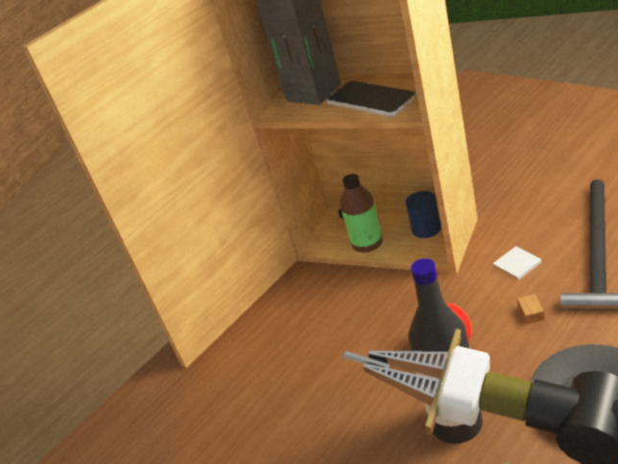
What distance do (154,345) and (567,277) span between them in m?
1.586

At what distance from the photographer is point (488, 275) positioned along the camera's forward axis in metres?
1.371

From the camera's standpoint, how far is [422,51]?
1.165 metres

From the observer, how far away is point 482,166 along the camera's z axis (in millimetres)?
1628

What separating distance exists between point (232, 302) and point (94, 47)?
52.7cm

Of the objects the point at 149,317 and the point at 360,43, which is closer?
the point at 360,43

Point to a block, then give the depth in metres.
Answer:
[530, 309], 1.255 metres

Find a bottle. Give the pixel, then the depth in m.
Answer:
(360, 216), 1.434 m

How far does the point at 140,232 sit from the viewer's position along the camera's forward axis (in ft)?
4.023

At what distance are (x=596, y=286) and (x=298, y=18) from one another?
0.631 meters

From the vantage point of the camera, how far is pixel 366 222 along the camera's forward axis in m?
1.445

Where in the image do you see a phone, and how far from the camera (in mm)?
(372, 98), 1299 mm

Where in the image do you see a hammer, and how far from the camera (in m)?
(598, 265), 1.290 m

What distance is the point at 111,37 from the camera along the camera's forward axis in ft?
3.625

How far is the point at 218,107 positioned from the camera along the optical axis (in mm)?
1286

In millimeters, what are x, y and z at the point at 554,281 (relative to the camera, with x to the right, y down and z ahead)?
(408, 83, 1321)

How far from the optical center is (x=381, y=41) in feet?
4.376

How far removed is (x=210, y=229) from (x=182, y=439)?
343mm

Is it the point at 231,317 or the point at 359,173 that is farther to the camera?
the point at 359,173

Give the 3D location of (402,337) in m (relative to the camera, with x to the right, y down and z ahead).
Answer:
(0.153, 0.174, 1.307)

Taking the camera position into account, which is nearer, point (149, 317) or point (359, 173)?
point (359, 173)
